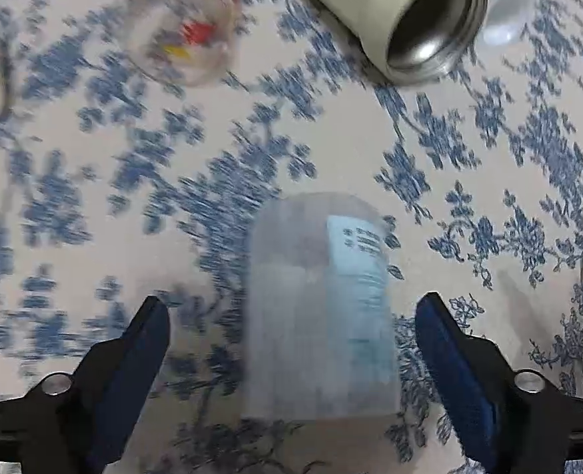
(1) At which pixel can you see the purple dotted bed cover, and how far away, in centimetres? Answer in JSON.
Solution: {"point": null, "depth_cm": null}
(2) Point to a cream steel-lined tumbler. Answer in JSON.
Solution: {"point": [395, 2]}
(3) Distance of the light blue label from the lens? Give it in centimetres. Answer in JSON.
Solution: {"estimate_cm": 14.3}
